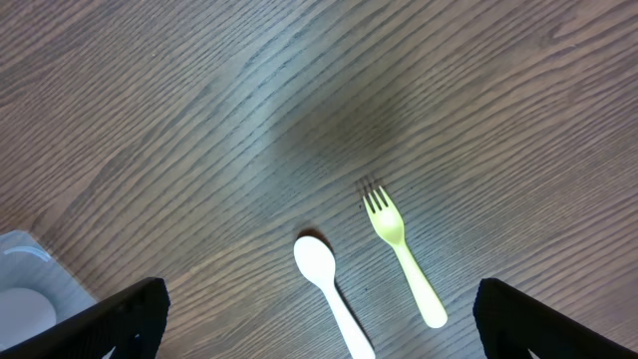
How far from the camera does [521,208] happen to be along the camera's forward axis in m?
0.28

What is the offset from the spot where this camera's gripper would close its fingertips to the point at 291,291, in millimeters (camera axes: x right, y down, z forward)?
(-23, 73, 212)

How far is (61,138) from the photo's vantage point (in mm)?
267

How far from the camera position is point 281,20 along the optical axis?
242 mm

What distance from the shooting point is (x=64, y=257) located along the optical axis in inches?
11.71

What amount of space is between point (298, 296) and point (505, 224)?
7.90 inches

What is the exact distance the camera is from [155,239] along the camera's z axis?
0.29m

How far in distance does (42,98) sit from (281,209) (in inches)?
8.40

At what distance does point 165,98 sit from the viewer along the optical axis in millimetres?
258

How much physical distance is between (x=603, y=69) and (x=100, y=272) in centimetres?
46.6

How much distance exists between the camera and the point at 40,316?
0.29 meters

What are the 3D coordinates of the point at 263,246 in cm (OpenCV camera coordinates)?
(-4.8, 6.2, 29.4)

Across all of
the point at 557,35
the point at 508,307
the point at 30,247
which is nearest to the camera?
the point at 508,307

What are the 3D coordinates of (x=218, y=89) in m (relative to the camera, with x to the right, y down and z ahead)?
(-0.077, -0.071, 0.256)

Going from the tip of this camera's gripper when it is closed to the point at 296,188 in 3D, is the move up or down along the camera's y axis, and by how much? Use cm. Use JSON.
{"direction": "up", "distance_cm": 2.6}

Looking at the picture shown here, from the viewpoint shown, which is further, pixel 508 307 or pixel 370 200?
pixel 370 200

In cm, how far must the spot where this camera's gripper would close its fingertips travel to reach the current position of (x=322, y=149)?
18.4

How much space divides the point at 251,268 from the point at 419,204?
163mm

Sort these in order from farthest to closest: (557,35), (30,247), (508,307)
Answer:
(30,247)
(557,35)
(508,307)

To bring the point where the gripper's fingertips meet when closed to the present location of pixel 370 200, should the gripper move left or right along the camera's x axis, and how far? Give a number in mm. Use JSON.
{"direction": "right", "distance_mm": 47}

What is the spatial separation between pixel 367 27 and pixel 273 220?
17.5 cm

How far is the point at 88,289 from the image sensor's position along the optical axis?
30.7 centimetres

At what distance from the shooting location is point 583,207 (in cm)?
28.3

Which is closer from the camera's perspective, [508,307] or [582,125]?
[508,307]

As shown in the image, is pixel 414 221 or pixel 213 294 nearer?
pixel 414 221

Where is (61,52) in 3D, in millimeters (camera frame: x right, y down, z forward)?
(-198, -98, 249)

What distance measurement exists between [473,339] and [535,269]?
0.304ft
